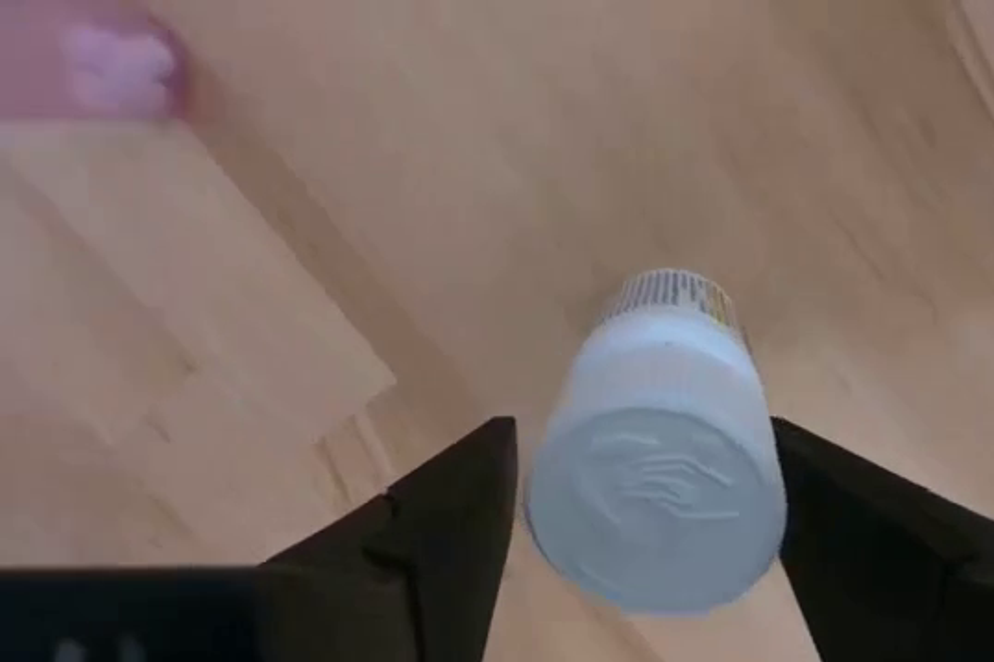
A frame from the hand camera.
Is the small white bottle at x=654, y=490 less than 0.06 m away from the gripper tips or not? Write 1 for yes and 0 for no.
1
